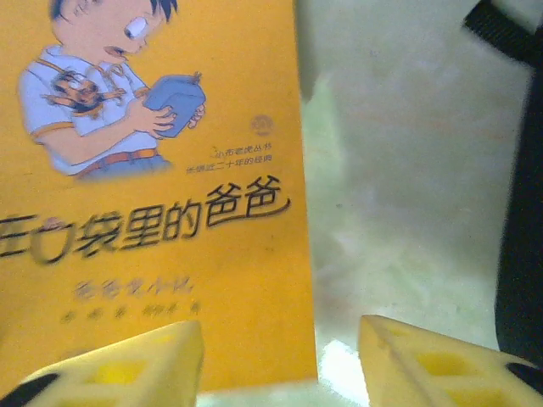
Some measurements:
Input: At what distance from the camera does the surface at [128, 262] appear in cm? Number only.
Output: 11.8
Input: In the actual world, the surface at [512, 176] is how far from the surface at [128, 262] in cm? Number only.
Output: 13.6
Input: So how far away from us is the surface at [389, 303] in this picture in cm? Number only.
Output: 13.4
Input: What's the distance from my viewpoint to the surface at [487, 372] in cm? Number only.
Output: 6.1
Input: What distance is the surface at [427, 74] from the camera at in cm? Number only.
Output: 12.5
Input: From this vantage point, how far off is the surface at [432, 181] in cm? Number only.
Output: 12.4
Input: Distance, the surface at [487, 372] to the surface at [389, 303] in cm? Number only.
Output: 7.4
